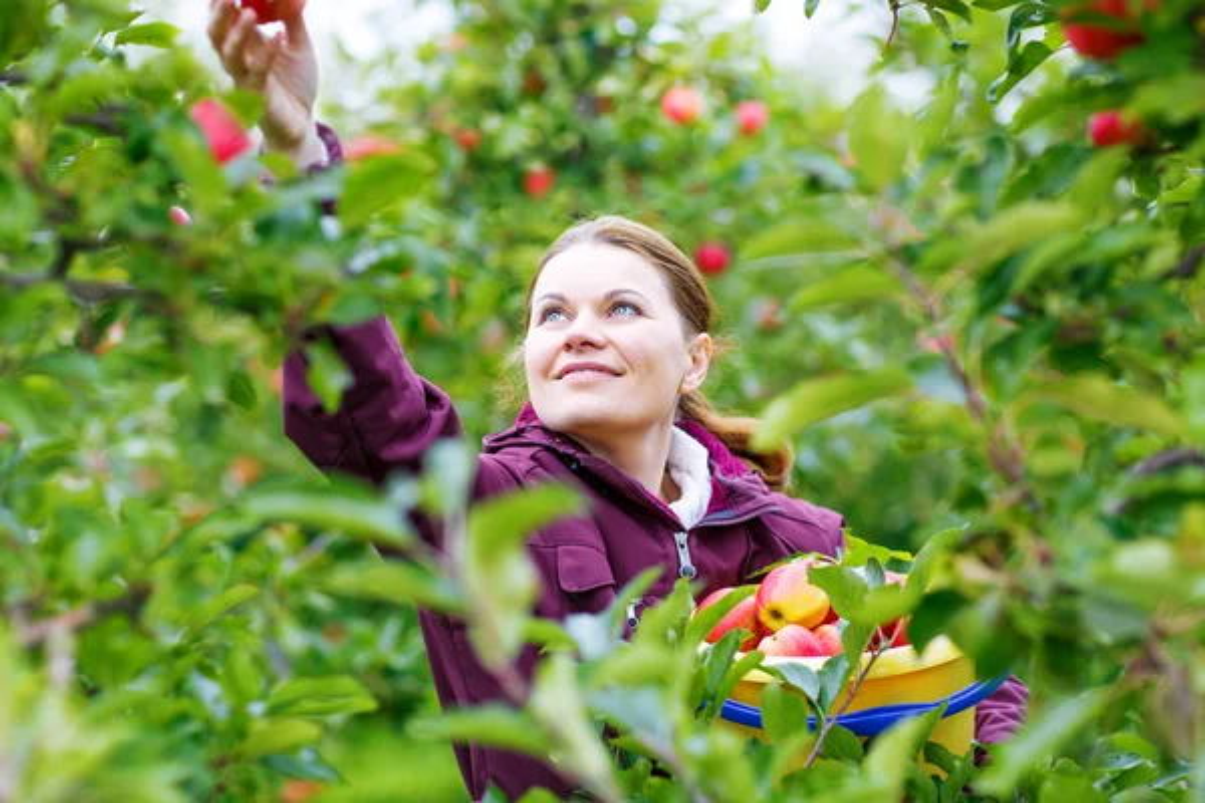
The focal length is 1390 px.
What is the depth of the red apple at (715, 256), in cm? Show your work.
Edge pixels: (695, 258), (731, 258)
Real span: about 9.9 cm
Span in the image = 731 - 695 = 36 px
Depth = focal length * real span / span in the image = 1390 * 9.9 / 36 = 382.2 cm
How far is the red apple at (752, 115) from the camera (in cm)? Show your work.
Edge pixels: (750, 100), (750, 136)
Real span: about 10.0 cm
Span in the image = 136 - 100 = 36 px
Depth = focal length * real span / span in the image = 1390 * 10.0 / 36 = 386.1 cm
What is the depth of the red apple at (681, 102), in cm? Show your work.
Edge pixels: (660, 105), (703, 105)
Real span: about 12.0 cm
Span in the image = 703 - 660 = 43 px
Depth = focal length * real span / span in the image = 1390 * 12.0 / 43 = 387.9 cm
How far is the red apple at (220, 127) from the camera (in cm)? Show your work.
Edge pixels: (203, 99), (236, 157)
Real span: about 6.0 cm
Span in the image = sqrt((236 - 203)^2 + (157 - 99)^2) = 67 px
Depth = focal length * real span / span in the image = 1390 * 6.0 / 67 = 124.5 cm
